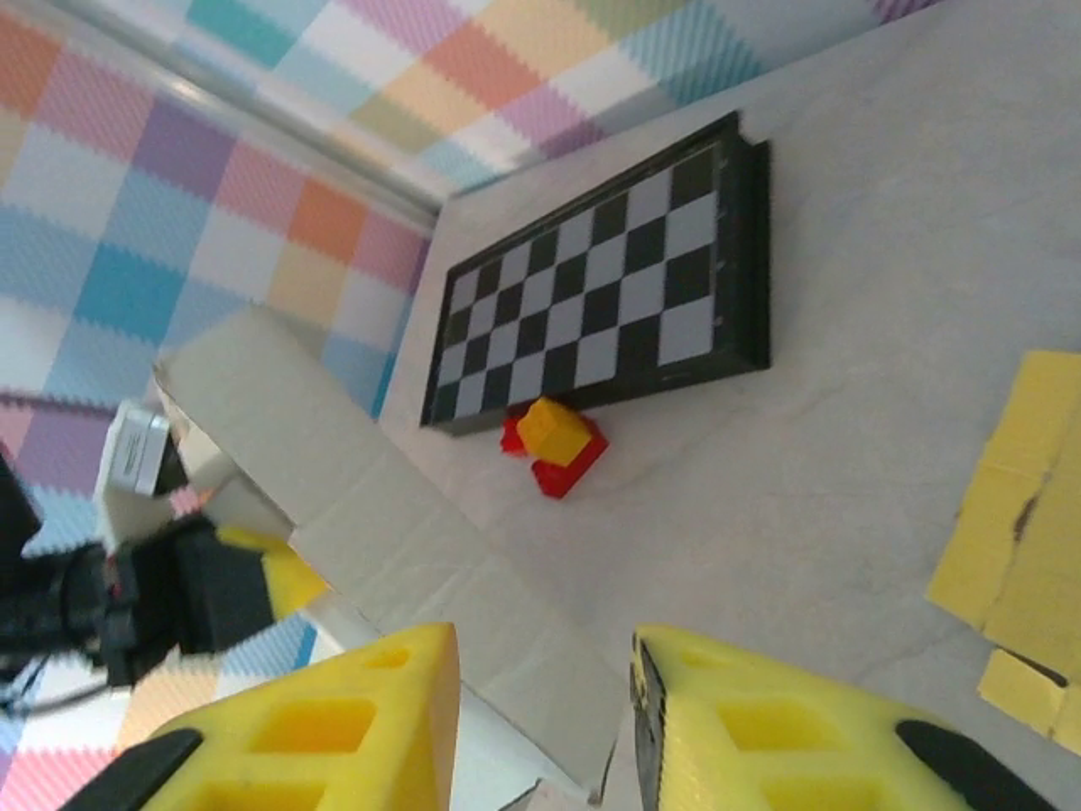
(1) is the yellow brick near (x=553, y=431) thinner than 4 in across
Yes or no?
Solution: yes
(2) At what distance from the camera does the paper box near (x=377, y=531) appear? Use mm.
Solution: 140
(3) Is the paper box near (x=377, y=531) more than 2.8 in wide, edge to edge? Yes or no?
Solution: no
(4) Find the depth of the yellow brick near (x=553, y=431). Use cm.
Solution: 48
